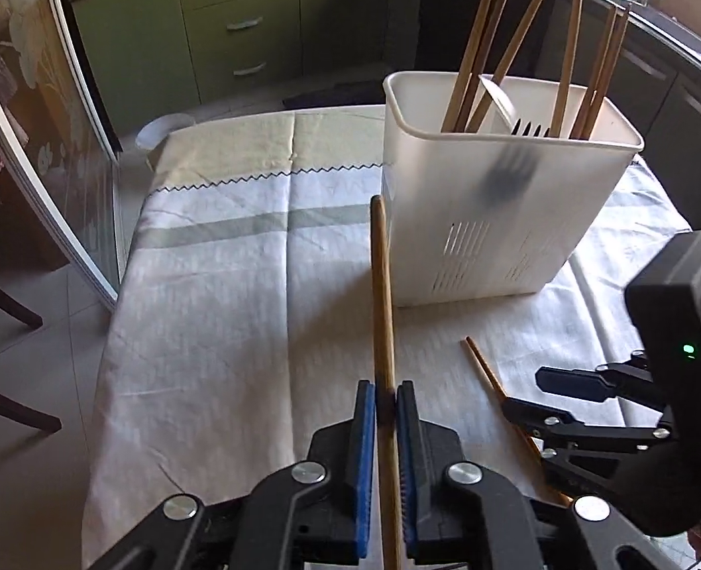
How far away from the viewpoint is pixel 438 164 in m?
0.181

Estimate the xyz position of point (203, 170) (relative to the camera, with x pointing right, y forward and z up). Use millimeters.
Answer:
(-152, 390, 118)

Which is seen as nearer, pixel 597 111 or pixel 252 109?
pixel 597 111

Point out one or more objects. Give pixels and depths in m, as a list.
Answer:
- pale tablecloth (228, 285): 0.312 m

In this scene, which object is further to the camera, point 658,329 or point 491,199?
point 491,199

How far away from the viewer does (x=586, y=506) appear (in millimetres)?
61

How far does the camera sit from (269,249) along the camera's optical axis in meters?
0.331

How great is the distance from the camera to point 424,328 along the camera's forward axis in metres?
0.291

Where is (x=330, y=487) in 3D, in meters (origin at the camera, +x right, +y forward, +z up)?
(-0.005, 0.077, -0.042)

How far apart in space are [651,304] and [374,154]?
0.334 metres

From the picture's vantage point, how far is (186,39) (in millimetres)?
1296

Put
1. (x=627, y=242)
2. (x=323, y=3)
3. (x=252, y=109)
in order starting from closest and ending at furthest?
(x=627, y=242), (x=323, y=3), (x=252, y=109)

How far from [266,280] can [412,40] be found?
1.581 m

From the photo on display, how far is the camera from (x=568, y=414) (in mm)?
190

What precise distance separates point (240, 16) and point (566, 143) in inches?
63.43

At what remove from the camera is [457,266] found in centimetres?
25.8

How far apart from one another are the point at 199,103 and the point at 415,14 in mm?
978

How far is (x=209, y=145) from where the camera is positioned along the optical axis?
1.356 ft
